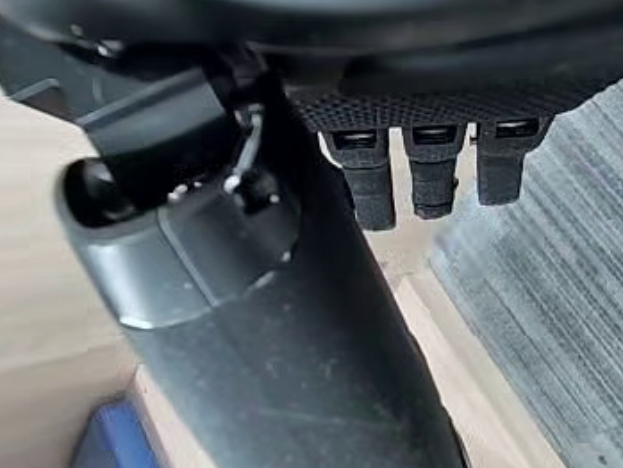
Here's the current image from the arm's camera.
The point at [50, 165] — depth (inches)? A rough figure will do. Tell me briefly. The distance between the lens and the point at [50, 165] is 12 in.
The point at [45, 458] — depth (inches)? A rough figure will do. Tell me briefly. The distance between the lens and the point at [45, 458] is 22 in.
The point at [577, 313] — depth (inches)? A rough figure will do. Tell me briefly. The distance between the lens and the point at [577, 313] is 25 in.
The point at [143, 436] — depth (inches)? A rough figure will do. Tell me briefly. The distance between the lens and the point at [143, 436] is 21 in.
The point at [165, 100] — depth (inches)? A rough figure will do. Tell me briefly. The distance between the lens and the point at [165, 100] is 2 in.
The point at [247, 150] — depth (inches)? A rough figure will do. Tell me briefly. The distance between the lens and the point at [247, 150] is 2 in.
